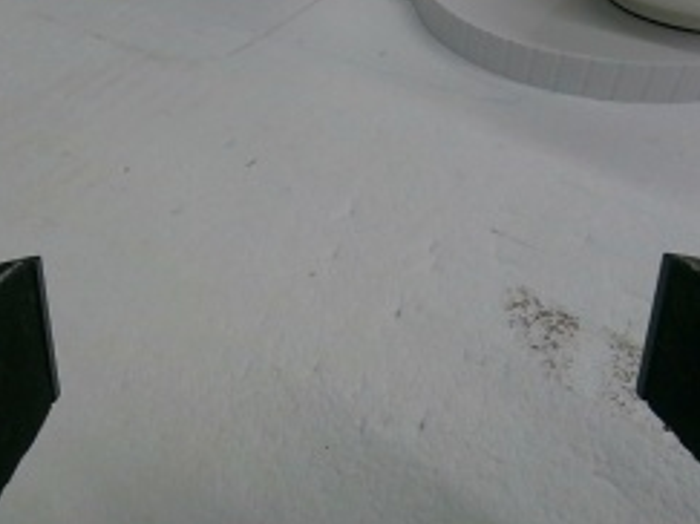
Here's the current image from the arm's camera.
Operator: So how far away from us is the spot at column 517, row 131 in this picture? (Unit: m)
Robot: 0.226 m
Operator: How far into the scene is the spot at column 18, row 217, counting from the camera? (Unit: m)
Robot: 0.197 m
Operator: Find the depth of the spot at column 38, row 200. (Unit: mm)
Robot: 203 mm
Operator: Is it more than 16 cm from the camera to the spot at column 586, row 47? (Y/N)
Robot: Y
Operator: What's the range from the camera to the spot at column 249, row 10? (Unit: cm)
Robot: 29.9 cm
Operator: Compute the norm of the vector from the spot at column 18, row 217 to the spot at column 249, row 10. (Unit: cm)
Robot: 16.0 cm
